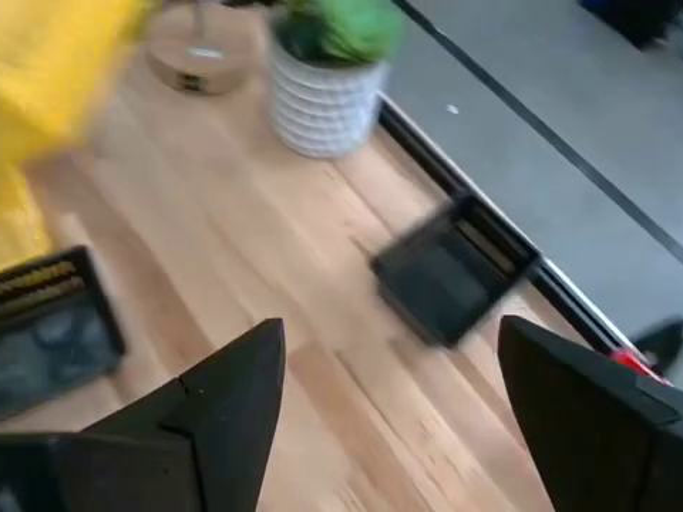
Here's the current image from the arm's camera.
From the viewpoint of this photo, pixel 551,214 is 180.4 cm away.
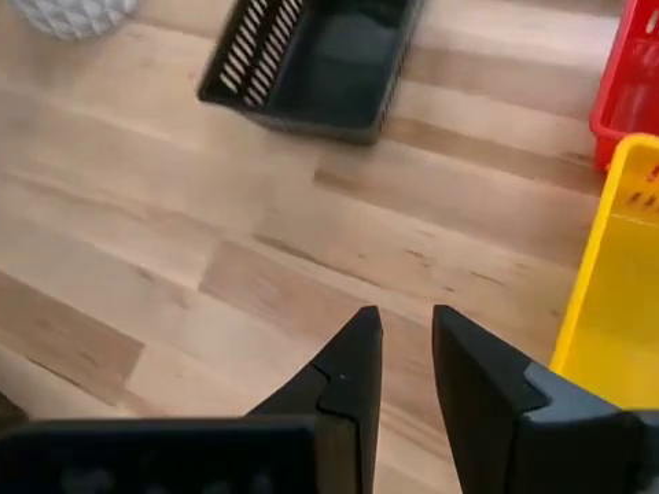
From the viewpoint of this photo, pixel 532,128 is 26.3 cm away.
